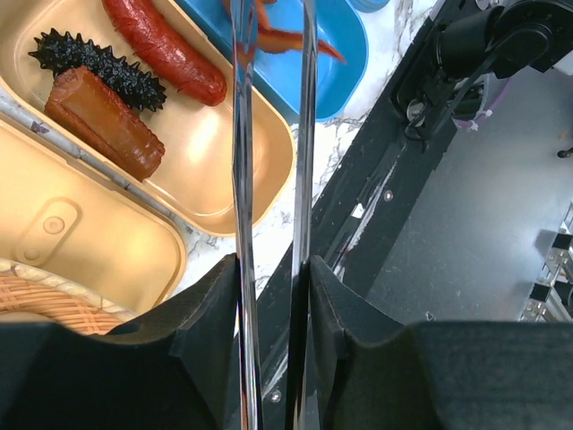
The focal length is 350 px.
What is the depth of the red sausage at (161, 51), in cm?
22.8
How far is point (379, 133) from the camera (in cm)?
37.4
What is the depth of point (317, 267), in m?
0.128
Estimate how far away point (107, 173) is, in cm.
24.1
